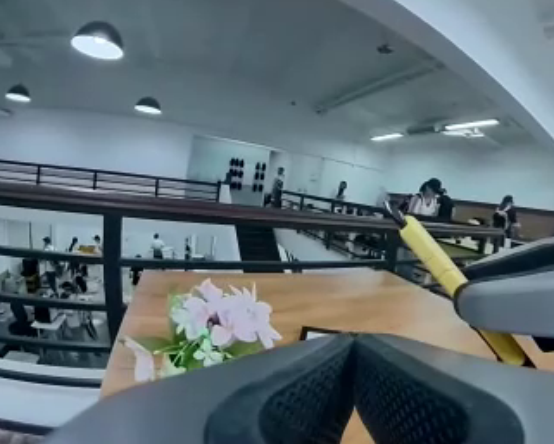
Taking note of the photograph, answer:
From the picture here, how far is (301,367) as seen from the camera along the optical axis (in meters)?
0.082

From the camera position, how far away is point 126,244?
513.5 centimetres

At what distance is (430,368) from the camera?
0.217 ft

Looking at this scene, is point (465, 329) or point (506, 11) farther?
point (506, 11)

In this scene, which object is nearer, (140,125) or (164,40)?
(164,40)

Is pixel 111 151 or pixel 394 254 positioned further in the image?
pixel 111 151

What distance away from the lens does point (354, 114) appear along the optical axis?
18.963 ft

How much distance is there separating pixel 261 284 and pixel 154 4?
4.148m

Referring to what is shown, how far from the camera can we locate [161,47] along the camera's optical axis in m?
4.153

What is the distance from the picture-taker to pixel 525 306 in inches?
3.44

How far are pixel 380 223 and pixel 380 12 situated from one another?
1.272m

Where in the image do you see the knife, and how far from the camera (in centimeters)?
(440, 265), 13.1 centimeters

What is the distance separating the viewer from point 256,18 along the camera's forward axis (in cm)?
317.7

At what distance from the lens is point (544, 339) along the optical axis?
0.092 m

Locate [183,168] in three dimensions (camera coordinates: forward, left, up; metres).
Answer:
(6.327, 2.267, 1.258)

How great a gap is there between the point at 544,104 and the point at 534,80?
387mm

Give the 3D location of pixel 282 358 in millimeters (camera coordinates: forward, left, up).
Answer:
(89, 0, -49)

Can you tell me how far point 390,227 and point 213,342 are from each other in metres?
1.223
